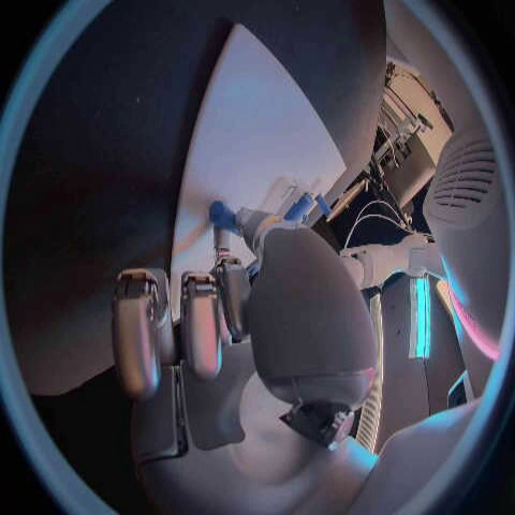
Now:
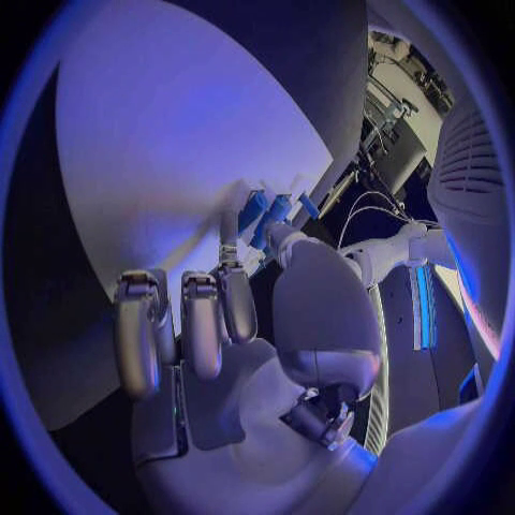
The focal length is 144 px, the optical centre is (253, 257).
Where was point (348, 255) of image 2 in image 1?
[352, 255]
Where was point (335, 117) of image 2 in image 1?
[351, 134]
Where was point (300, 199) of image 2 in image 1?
[317, 198]
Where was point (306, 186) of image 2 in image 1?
[324, 187]
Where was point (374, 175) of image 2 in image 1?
[384, 186]
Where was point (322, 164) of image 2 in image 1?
[335, 169]
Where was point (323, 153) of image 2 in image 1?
[336, 159]
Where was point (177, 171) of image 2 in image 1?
[251, 163]
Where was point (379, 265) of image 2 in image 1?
[380, 268]
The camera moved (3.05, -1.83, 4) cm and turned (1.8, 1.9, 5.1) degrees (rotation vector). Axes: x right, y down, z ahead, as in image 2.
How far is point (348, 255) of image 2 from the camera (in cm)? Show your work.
Same point in image 1: (352, 255)
Lens distortion: too large to triangulate
Estimated depth ≈ 35.2 cm
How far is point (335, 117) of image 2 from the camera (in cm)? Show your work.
Same point in image 1: (351, 134)
Lens distortion: too large to triangulate
Estimated depth ≈ 14.5 cm
